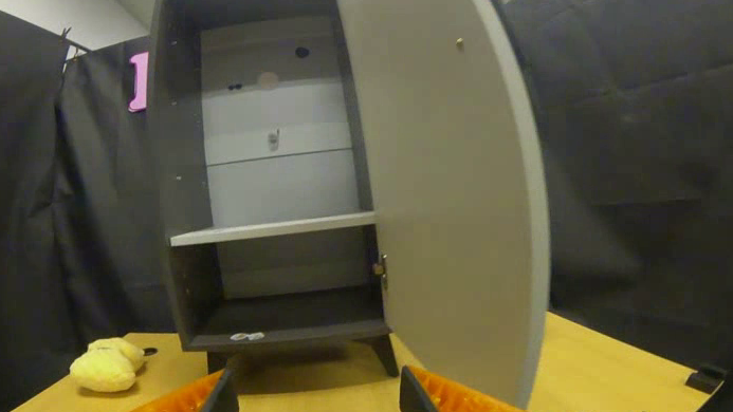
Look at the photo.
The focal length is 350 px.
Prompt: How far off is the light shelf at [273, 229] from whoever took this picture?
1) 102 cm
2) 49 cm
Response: 2) 49 cm

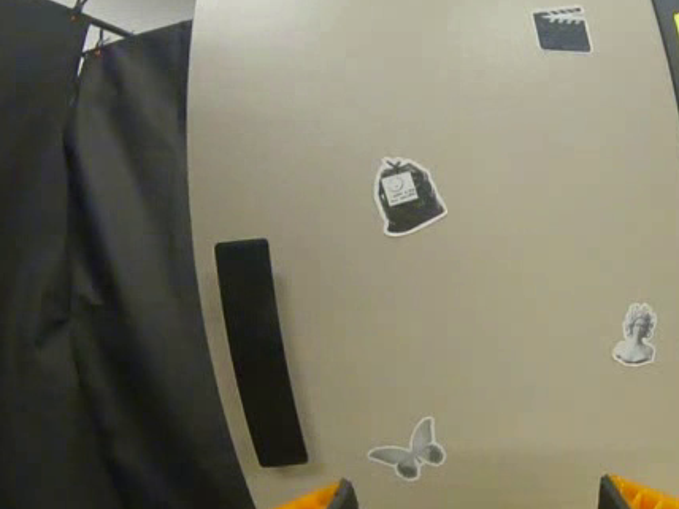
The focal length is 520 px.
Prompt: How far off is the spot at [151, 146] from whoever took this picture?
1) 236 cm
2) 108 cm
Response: 2) 108 cm

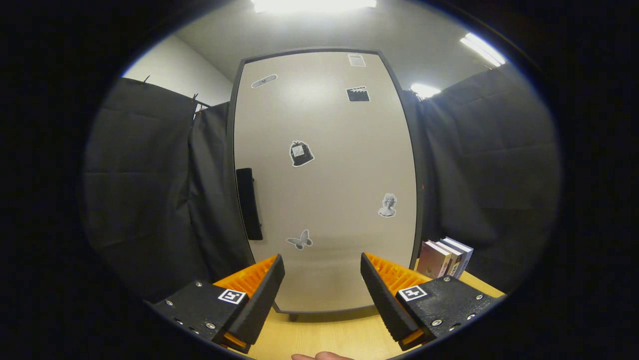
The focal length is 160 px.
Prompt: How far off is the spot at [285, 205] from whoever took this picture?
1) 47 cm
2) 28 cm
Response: 2) 28 cm

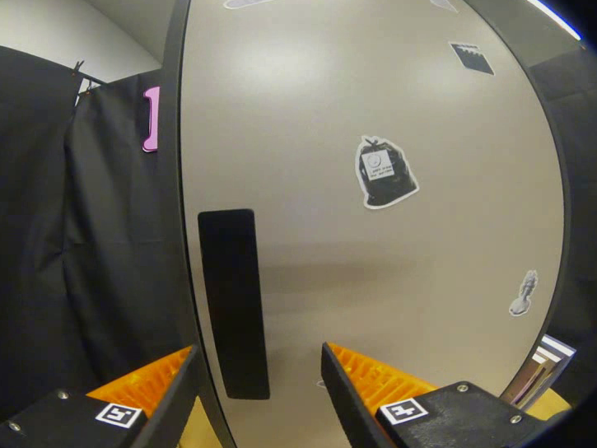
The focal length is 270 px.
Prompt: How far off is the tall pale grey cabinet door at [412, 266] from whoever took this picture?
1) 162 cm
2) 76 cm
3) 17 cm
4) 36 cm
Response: 3) 17 cm

